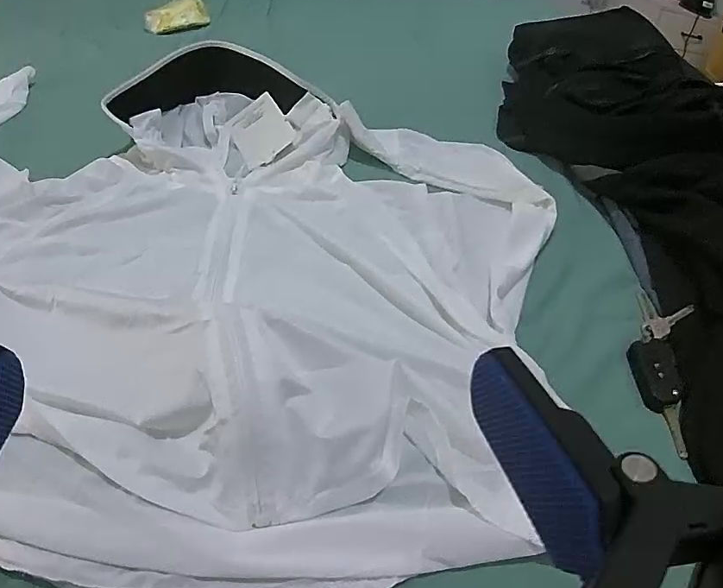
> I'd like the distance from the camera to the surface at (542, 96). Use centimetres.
Approximately 60.3cm.
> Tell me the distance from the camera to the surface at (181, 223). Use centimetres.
Approximately 44.0cm.
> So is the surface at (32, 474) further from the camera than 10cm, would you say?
Yes.
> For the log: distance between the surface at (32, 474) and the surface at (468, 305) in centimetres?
Approximately 32.4cm.
